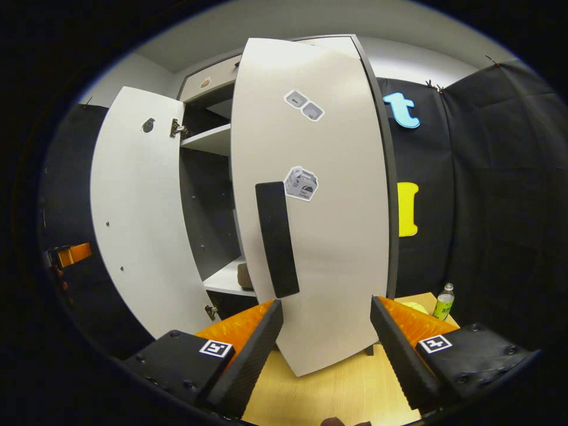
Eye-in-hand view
- Find how much deeper point (460, 239) is than point (343, 128) in this image.
- About 47.6 centimetres
- is the camera less than 20 centimetres away from point (164, 252)
- No
- Kindly provide the distance between point (164, 252) and point (448, 154).
- About 138.9 centimetres
